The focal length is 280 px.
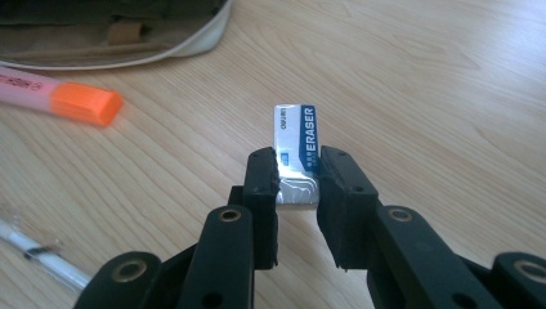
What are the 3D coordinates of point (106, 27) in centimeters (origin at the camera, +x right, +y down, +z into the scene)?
(-13.4, -10.2, 22.4)

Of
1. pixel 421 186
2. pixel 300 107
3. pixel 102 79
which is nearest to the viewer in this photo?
pixel 300 107

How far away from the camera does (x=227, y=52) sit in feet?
0.69

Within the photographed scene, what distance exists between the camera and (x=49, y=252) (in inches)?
5.46

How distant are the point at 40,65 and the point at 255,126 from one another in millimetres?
172

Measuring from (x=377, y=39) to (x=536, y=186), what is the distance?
13.3cm

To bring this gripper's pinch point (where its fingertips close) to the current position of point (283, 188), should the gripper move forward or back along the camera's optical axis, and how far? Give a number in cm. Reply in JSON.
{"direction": "back", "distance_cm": 2.2}

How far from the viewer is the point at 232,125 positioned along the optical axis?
7.00 inches

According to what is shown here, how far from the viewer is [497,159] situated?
0.504 feet

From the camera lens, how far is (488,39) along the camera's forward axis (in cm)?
19.8

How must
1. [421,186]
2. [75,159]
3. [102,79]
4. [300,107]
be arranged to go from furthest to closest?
[102,79] > [75,159] > [421,186] > [300,107]

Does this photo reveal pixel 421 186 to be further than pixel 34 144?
No

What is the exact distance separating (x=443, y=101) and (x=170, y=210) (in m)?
0.18

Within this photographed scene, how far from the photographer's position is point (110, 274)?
5.3 cm

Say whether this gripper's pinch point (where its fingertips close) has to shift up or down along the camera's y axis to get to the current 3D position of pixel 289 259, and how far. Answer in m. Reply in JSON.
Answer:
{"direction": "down", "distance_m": 0.045}

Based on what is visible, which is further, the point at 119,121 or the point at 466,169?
the point at 119,121

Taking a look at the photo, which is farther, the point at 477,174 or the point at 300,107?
the point at 477,174

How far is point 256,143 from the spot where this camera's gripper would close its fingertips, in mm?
62

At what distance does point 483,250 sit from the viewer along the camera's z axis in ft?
0.43

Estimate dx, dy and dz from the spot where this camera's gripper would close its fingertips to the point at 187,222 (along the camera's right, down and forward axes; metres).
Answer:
(-0.054, 0.030, 0.037)

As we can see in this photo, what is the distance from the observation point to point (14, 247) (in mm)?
149

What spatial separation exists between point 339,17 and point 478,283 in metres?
0.22

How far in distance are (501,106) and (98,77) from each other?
10.81 inches

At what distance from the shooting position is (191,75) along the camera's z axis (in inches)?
7.95

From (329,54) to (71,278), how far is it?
0.660 feet

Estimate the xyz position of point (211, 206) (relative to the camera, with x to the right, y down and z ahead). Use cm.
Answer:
(-3.3, 2.9, 15.2)

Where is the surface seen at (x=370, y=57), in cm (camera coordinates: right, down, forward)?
(6.9, -6.9, 19.8)
